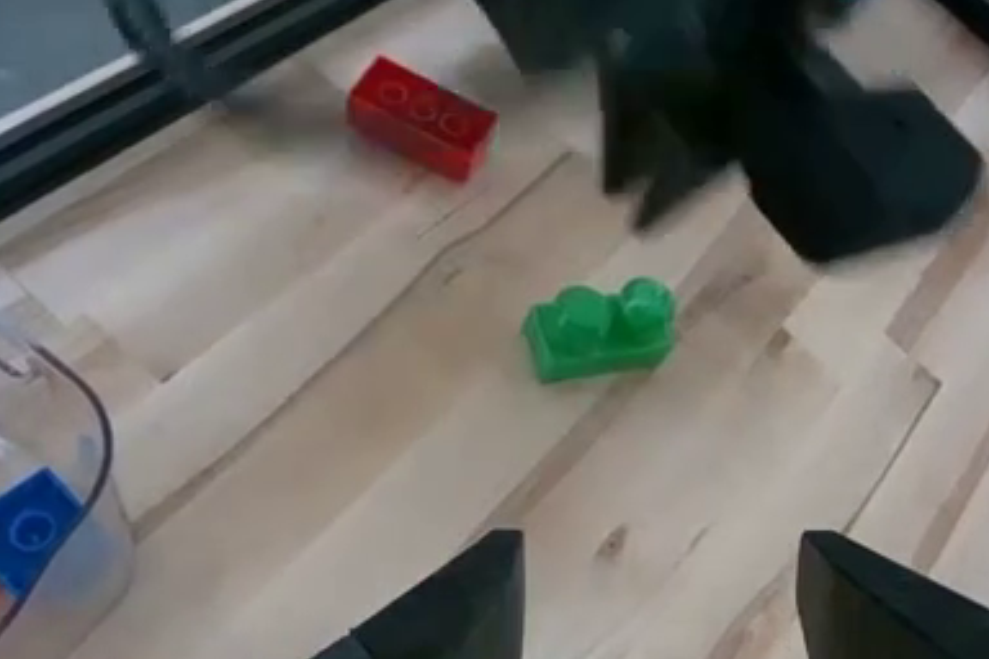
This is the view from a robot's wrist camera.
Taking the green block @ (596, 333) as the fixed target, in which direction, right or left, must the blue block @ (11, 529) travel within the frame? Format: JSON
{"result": "right"}
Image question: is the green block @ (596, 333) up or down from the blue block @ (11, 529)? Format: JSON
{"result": "up"}
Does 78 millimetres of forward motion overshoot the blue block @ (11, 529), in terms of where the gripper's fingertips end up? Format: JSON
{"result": false}
